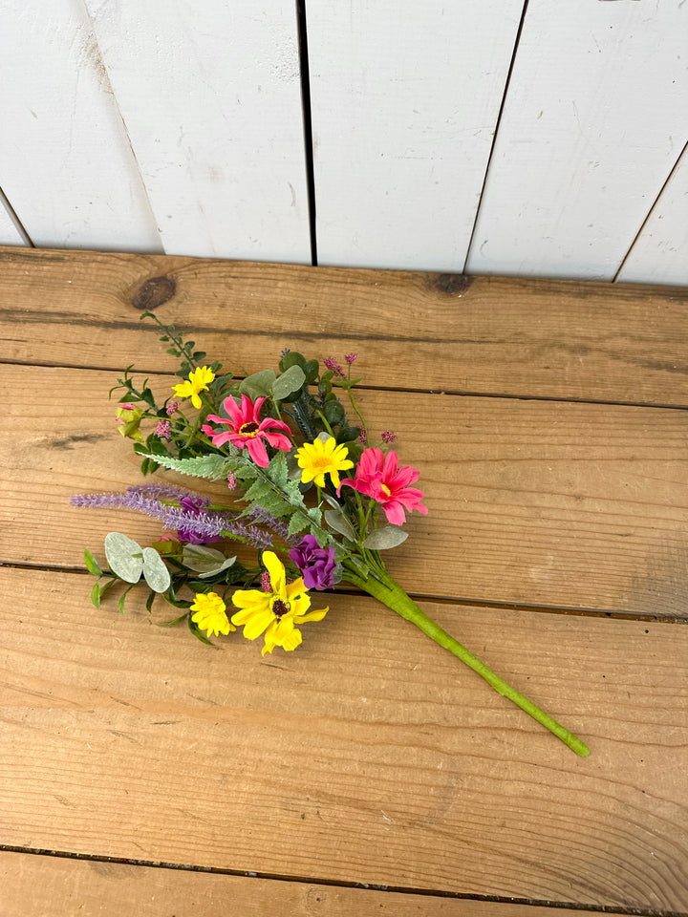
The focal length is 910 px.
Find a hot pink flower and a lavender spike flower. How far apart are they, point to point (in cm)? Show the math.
Hot pink flower: at (387, 484), depth ≈ 46.2 cm
Lavender spike flower: at (177, 514), depth ≈ 47.7 cm
Difference in the image plane ≈ 11.1 cm
Depth difference = 47.7 - 46.2 = 1.5 cm
Total distance = √(difference in the image plane² + depth difference²) = √(11.1² + 1.5²) = 11.2 cm
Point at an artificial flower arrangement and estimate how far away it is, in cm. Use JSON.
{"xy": [267, 506], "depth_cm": 46.2}
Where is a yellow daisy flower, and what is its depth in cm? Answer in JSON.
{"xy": [275, 608], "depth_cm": 45.4}
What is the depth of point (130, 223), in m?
0.62
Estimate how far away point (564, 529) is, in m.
0.52
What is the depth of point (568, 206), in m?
0.57
